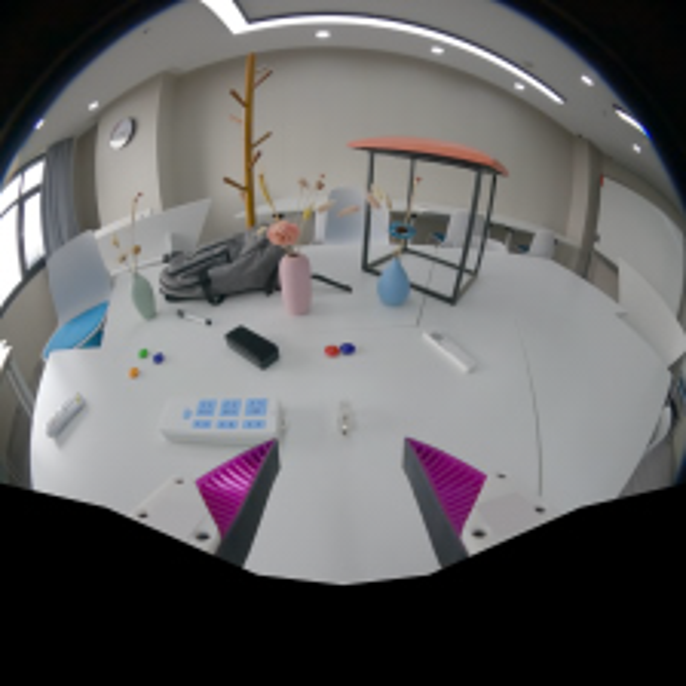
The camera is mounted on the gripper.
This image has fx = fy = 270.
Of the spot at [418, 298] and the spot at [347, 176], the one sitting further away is the spot at [347, 176].
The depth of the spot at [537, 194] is 246.1cm.
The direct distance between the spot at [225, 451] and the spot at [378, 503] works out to 24.5cm.
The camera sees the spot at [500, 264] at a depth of 113.2cm.
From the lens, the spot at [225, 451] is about 36.9cm away.
